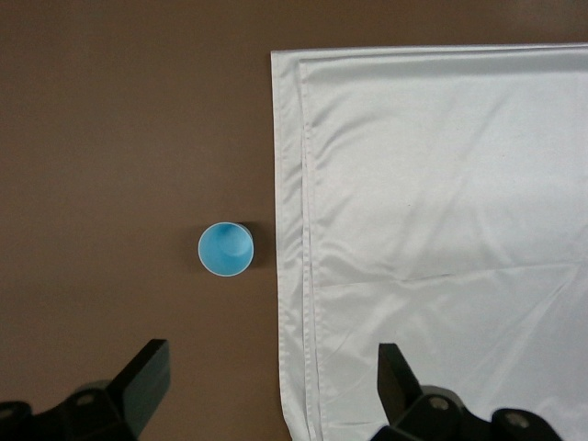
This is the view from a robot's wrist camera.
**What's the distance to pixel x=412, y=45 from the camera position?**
about 54.4cm

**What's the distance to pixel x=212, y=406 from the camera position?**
about 60.1cm

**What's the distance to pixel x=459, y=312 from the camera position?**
about 59.2cm

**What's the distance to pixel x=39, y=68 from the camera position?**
about 53.8cm

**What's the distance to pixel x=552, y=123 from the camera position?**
about 56.2cm

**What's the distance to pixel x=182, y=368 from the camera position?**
about 59.2cm

